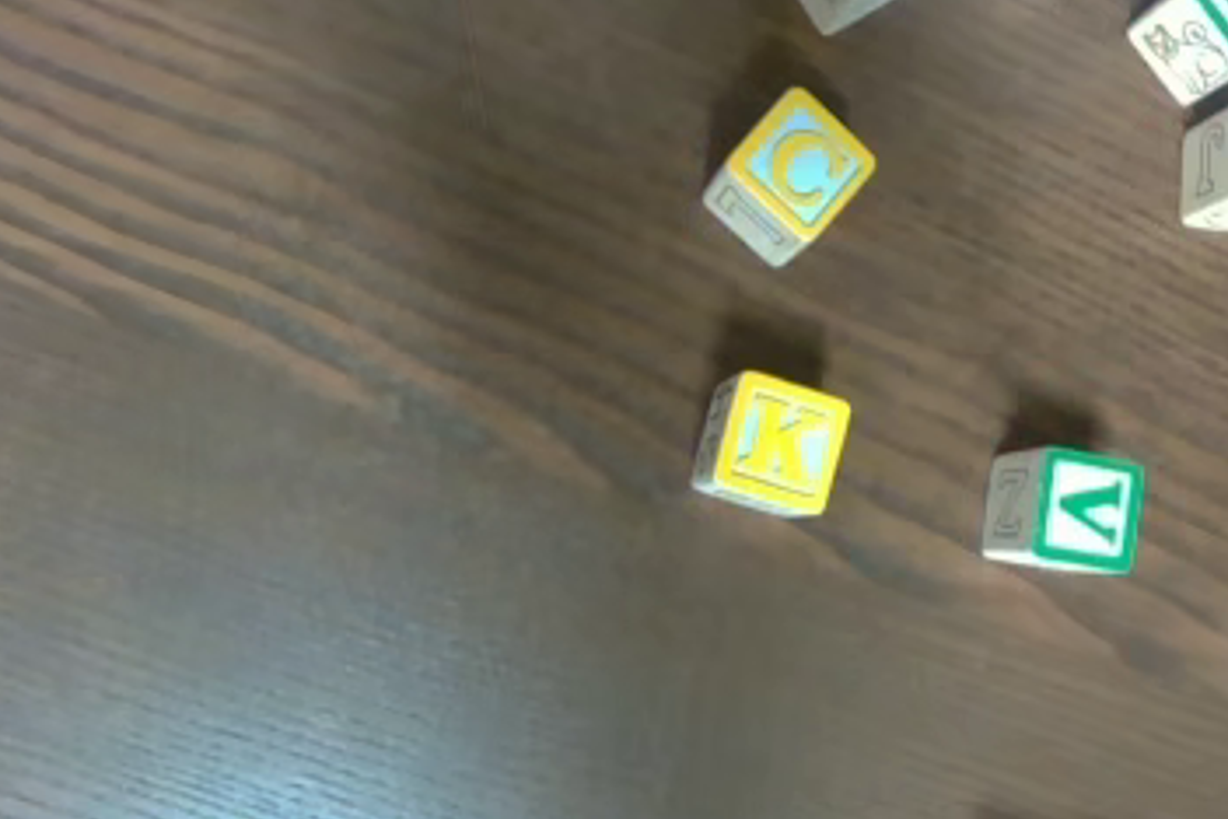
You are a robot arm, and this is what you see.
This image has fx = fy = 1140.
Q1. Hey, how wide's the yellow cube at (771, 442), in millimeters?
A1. Approx. 34 mm.

